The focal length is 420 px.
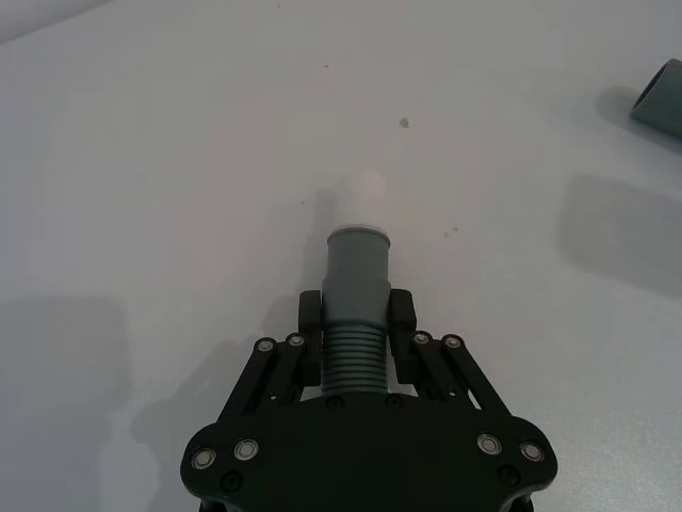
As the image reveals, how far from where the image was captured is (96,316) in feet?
0.585

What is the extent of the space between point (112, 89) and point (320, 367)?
7.83 inches

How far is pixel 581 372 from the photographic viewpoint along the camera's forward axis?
0.545 feet

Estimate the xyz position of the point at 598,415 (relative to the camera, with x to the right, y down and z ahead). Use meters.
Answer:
(0.099, 0.060, 0.159)

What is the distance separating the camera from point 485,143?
0.712 feet

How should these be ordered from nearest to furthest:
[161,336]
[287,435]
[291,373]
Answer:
[287,435] → [291,373] → [161,336]

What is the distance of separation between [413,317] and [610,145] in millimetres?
150

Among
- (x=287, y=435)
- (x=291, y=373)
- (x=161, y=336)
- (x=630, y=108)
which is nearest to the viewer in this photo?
(x=287, y=435)

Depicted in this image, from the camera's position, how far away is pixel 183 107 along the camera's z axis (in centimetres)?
22.9

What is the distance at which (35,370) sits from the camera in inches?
6.60

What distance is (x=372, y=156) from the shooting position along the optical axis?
215mm

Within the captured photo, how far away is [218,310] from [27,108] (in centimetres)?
16.4

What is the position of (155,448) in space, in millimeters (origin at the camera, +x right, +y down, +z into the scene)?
(-69, 72, 156)

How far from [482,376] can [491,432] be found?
34mm

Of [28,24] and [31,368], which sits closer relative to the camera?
[31,368]

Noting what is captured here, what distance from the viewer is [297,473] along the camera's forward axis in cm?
9.3

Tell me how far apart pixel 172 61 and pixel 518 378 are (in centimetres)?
24.7

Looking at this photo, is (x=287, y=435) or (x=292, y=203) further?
(x=292, y=203)

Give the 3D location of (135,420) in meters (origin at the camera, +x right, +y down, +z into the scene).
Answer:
(-0.079, 0.063, 0.160)

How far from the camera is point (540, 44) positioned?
0.817ft

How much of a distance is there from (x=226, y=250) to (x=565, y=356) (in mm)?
152

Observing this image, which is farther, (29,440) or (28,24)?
(28,24)

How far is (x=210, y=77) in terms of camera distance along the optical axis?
9.40 inches
